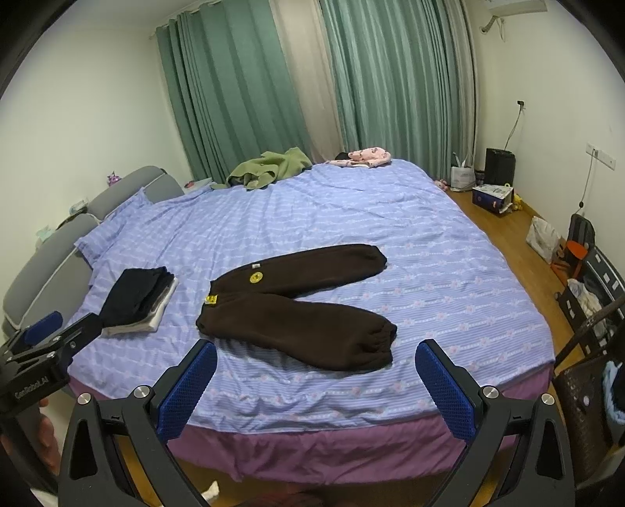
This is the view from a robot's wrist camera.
the point at x=323, y=390 distance to camera	0.4 m
estimated depth of the point at x=205, y=134	2.1 m
deeper object, the point at x=514, y=341 vs the point at x=177, y=101	the point at x=177, y=101
spatial distance the point at x=324, y=144 to the point at x=520, y=220	2.1 m
